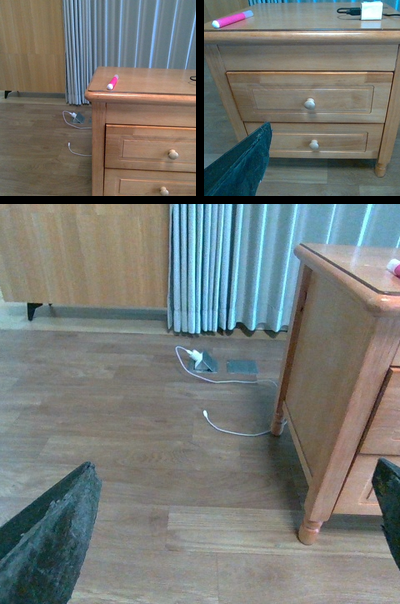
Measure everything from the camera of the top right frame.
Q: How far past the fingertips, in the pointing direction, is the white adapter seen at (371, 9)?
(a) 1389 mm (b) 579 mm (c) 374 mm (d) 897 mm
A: c
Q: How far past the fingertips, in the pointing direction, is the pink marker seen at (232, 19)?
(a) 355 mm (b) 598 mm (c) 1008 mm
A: a
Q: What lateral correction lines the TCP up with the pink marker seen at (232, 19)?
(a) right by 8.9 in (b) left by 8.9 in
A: b
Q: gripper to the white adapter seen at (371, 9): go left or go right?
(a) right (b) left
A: a
